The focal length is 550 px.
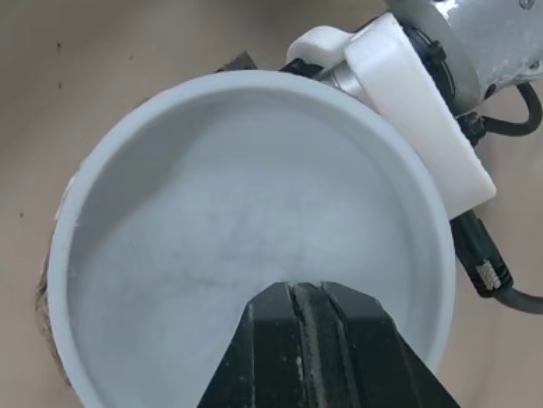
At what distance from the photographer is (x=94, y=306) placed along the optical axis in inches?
3.78

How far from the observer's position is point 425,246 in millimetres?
104

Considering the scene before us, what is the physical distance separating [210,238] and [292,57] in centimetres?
8.2

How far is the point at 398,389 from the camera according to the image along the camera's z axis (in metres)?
0.06

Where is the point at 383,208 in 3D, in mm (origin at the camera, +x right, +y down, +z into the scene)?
(22, 1, 107)

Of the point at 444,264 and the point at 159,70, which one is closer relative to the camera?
the point at 444,264

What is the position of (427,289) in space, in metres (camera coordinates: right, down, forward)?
(0.030, 0.016, 0.104)

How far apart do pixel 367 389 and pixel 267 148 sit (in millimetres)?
54

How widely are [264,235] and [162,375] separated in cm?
3.3

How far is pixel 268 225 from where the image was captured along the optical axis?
0.11m

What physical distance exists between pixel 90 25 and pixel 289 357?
201 millimetres

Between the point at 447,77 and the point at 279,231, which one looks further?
the point at 447,77

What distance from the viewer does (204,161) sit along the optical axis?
102mm

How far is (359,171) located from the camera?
0.346 ft

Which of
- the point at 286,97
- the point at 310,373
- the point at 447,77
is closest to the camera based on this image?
the point at 310,373

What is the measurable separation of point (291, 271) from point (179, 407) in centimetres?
3.3

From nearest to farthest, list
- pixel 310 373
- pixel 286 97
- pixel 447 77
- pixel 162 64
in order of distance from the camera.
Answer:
pixel 310 373 < pixel 286 97 < pixel 447 77 < pixel 162 64

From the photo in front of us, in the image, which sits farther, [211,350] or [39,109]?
[39,109]

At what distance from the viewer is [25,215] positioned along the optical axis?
0.691 feet

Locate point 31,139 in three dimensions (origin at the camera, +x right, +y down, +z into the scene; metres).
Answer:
(-0.094, -0.025, 0.214)

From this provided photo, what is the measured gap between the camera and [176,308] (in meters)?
0.11

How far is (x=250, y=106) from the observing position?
0.10 metres

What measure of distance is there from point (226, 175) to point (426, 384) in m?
0.06
